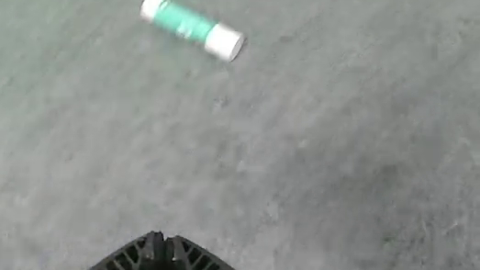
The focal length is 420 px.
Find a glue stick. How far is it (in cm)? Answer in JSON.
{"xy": [193, 25], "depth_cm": 32.2}
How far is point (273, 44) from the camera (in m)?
0.320
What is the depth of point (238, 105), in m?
0.311
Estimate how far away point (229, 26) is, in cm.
33.0
